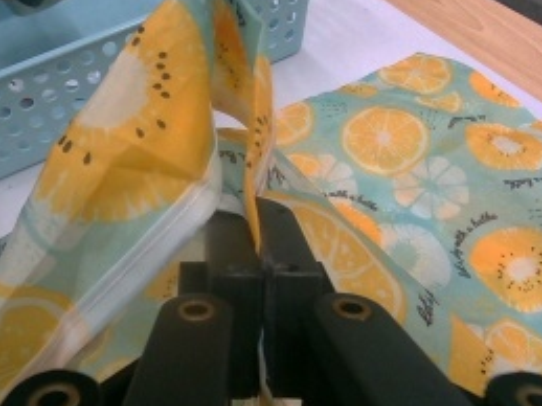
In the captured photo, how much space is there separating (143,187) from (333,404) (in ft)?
0.18

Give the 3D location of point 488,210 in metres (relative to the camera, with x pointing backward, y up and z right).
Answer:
(-0.276, -0.004, 0.121)

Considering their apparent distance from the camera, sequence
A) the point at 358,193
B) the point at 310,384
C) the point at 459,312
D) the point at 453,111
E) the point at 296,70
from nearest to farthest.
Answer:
the point at 310,384 < the point at 459,312 < the point at 358,193 < the point at 453,111 < the point at 296,70

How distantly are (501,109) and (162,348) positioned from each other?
31.3cm

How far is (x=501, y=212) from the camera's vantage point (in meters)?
0.27

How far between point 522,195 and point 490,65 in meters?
0.15

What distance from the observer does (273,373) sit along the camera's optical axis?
0.08 metres

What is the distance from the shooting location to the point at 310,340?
2.90 inches

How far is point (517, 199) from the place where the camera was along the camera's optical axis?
275 mm

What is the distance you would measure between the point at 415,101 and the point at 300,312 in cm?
27.4

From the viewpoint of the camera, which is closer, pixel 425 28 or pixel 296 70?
pixel 296 70

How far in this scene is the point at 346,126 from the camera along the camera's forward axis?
0.31 m

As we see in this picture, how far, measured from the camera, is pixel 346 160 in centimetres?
30.1

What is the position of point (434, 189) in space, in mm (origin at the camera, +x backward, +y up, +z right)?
(-288, 8, 96)

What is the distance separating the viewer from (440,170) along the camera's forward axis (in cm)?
29.3

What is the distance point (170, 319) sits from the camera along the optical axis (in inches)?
2.70

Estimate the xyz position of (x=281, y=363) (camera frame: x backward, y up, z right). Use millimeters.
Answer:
(-79, -28, 2)

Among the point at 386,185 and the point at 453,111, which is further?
the point at 453,111

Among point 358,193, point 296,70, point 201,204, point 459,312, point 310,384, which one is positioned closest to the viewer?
point 310,384

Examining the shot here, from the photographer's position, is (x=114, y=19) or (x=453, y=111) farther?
(x=114, y=19)

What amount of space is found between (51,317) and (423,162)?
0.821 ft

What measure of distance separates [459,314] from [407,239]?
4.8 centimetres

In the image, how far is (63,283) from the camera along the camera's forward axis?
9.6cm
